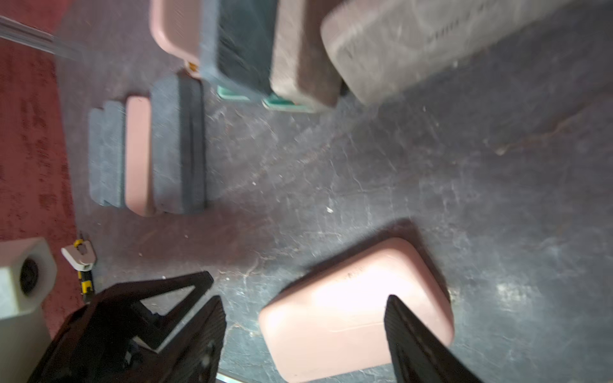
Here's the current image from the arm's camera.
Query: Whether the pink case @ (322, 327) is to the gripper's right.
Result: yep
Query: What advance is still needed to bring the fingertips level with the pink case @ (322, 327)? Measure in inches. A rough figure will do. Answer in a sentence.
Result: The approach depth from the fingertips to the pink case @ (322, 327) is about 2 in.
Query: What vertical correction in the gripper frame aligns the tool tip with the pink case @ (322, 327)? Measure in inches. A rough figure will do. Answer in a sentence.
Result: For the arm to point straight at the pink case @ (322, 327), its up/down shift in gripper coordinates is 4 in down.
